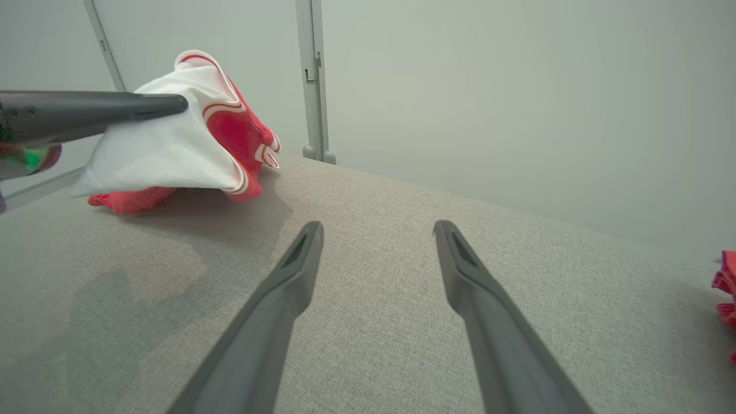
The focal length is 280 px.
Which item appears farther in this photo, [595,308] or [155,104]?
[595,308]

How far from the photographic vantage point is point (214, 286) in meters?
0.24

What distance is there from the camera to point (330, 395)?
17.4cm

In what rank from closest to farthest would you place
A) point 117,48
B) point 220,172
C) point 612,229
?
point 220,172 < point 612,229 < point 117,48

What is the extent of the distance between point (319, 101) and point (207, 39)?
0.38 meters

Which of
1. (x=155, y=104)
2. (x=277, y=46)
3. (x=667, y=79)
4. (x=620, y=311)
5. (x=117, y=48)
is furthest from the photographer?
(x=117, y=48)

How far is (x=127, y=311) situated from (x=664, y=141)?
75.8 cm

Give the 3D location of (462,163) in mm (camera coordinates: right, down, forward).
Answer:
(211, -96, 637)

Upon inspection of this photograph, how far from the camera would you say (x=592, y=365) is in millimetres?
191

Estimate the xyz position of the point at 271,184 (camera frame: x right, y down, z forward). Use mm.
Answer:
(-132, -29, 386)

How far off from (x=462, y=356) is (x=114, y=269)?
310mm

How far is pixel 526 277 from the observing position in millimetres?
256

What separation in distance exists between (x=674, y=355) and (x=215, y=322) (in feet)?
1.12

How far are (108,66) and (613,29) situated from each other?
1481 millimetres

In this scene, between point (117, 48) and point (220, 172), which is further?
point (117, 48)

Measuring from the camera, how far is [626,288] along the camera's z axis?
0.25 meters

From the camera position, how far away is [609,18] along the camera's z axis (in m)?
0.42

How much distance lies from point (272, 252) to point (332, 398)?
142mm

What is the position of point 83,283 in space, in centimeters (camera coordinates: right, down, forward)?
(-25.8, 7.0, 24.7)

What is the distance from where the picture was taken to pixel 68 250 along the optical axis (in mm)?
282

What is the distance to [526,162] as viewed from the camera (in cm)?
57.6

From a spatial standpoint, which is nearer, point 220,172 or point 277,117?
point 220,172

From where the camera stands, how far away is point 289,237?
290 millimetres
